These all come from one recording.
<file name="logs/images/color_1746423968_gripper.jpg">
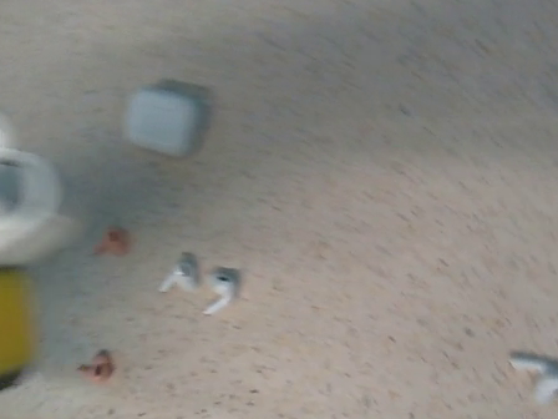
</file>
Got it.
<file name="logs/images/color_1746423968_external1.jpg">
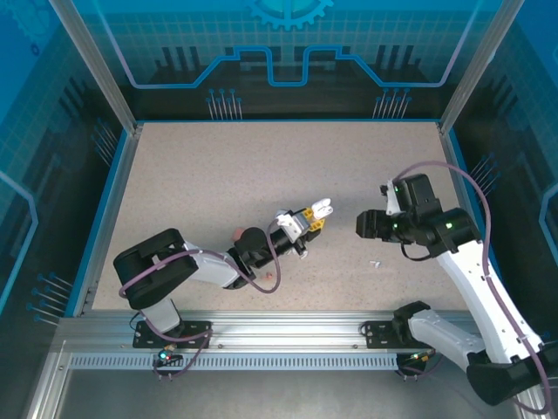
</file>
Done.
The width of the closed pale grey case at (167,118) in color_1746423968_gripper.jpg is 2.4 inches.
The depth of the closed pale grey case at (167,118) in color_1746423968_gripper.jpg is 13.5 inches.
